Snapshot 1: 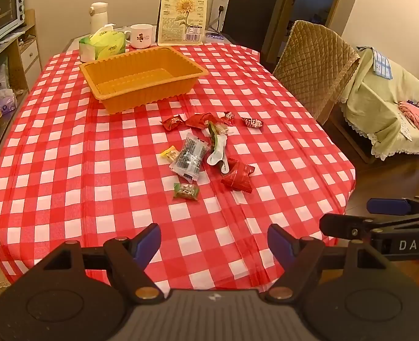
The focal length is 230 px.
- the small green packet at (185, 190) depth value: 0.351 m
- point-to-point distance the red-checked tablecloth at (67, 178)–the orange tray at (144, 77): 0.368 m
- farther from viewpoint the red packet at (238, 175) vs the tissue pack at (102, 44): The tissue pack
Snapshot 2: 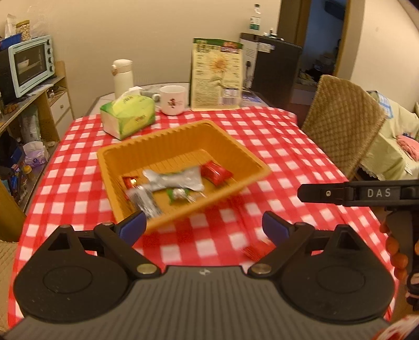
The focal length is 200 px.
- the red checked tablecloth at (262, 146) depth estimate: 0.530 m
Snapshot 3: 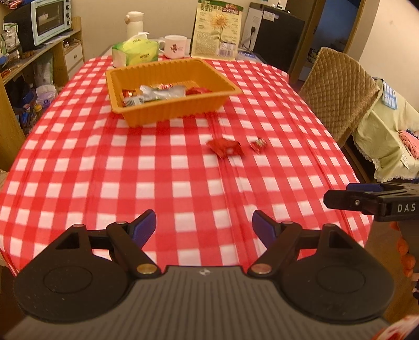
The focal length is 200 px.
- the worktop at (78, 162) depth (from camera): 0.299 m
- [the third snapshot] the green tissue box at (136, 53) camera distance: 0.519 m
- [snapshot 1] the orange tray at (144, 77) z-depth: 0.582 m
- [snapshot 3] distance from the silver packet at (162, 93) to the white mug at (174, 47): 0.318 m
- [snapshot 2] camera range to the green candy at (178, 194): 0.351 m
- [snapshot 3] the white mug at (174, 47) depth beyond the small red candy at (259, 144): 0.236 m
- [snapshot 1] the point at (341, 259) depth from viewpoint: 0.081 m
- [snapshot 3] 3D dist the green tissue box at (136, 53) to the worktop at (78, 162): 0.414 m
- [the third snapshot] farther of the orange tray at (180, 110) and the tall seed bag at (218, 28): The tall seed bag
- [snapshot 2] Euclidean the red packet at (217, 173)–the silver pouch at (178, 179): 0.077 m
